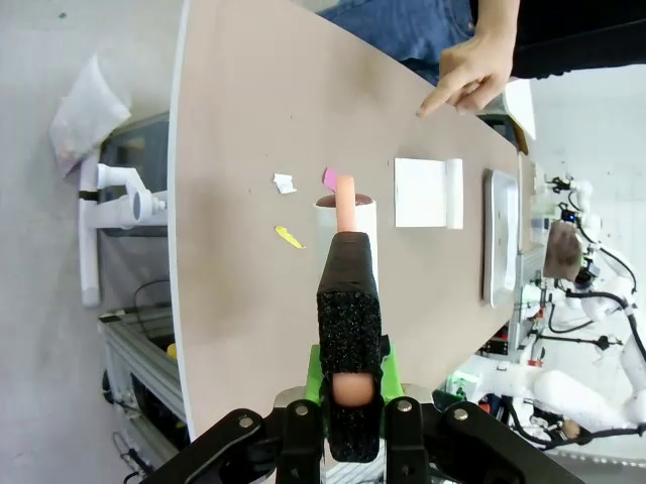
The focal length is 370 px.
* **pixel (135, 26) camera range:** 0.932 m
* **sensor-to-pixel (550, 343) distance:** 3.314 m
* **pixel (119, 52) compared to pixel (283, 344), nearer:** pixel (283, 344)
